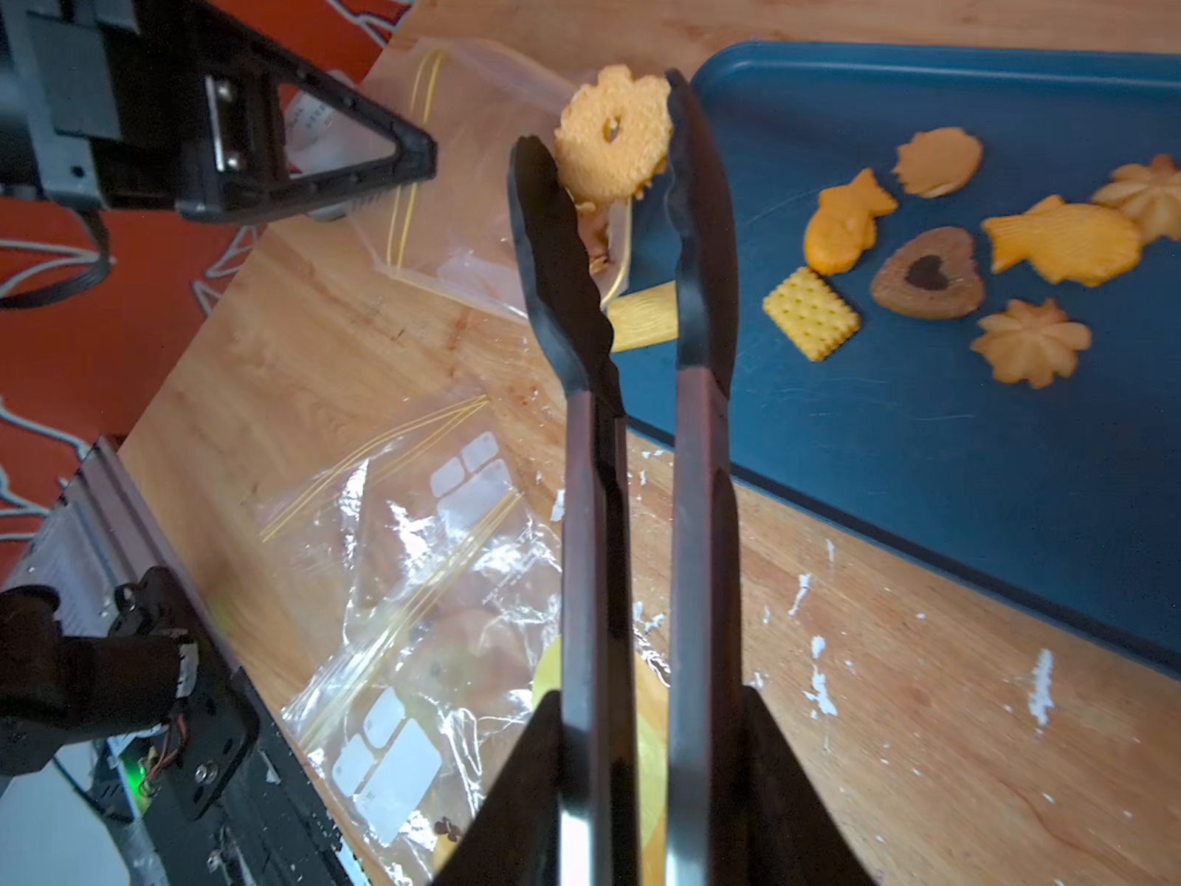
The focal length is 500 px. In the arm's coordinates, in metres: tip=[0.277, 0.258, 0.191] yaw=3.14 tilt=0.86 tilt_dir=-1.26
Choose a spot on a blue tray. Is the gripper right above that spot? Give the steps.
Blue tray: pixel (1151, 500)
Where the gripper would land: (654, 715)
Gap right in the picture ≈ 0.166 m
Gap up in the picture ≈ 0.063 m
Picture right, in the arm's axes = (cos(yaw), sin(yaw)) = (cos(3.14), sin(3.14)) = (-1.000, 0.002)
Picture up, in the arm's axes = (-sin(yaw), cos(yaw)) = (-0.002, -1.000)
Move = gap right * picture right + gap up * picture up = 0.166 * (-1.000, 0.002) + 0.063 * (-0.002, -1.000) = (-0.166, -0.063) m
Target = tip + move = (0.277, 0.258) + (-0.166, -0.063) = (0.111, 0.195) m
Length of the move = sqrt((-0.166)^2 + (-0.063)^2) = 0.178 m
Lined up (within 0.02 m)? 0.178 >= 0.02, so no
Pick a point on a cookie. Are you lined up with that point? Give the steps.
Cookie: pixel (925, 284)
Where the gripper would land: (654, 715)
Gap right in the picture ≈ 0.095 m
Gap up in the picture ≈ 0.172 m
Picture right, in the arm's axes = (cos(yaw), sin(yaw)) = (cos(3.14), sin(3.14)) = (-1.000, 0.002)
Picture up, in the arm's axes = (-sin(yaw), cos(yaw)) = (-0.002, -1.000)
Move = gap right * picture right + gap up * picture up = 0.095 * (-1.000, 0.002) + 0.172 * (-0.002, -1.000) = (-0.095, -0.172) m
Target = tip + move = (0.277, 0.258) + (-0.095, -0.172) = (0.182, 0.086) m
Length of the move = sqrt((-0.095)^2 + (-0.172)^2) = 0.196 m
Lined up (within 0.02 m)? 0.196 >= 0.02, so no
